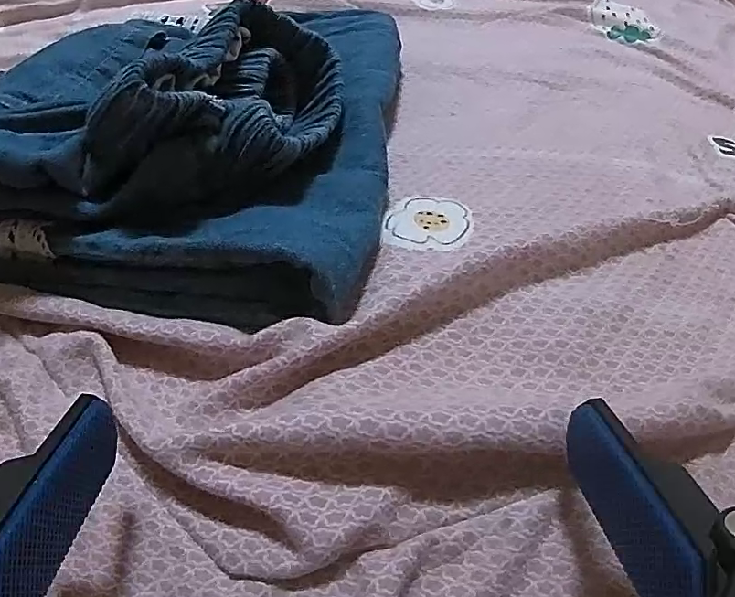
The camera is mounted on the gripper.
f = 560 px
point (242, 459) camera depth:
0.124 m.
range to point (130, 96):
0.154 m.
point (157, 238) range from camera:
0.160 m.
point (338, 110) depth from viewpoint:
0.215 m.
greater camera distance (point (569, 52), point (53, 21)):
Point (53, 21).
